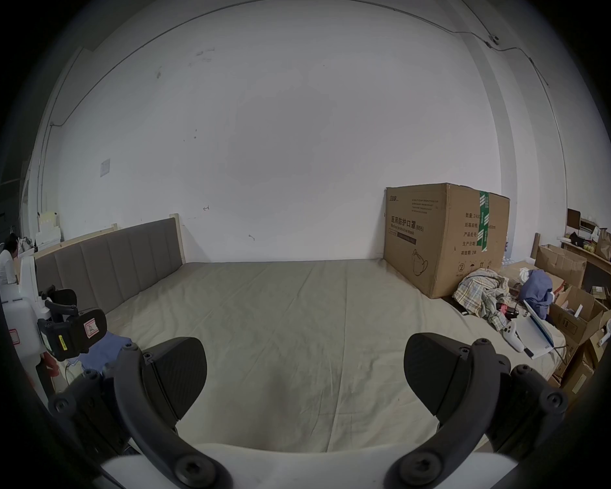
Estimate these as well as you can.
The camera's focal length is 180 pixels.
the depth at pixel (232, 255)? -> 126.9 centimetres.
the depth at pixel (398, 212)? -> 100.5 centimetres.
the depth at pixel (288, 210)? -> 120.1 centimetres.
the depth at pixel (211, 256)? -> 126.8 centimetres.
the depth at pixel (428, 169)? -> 109.6 centimetres.
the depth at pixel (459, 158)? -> 104.4 centimetres.
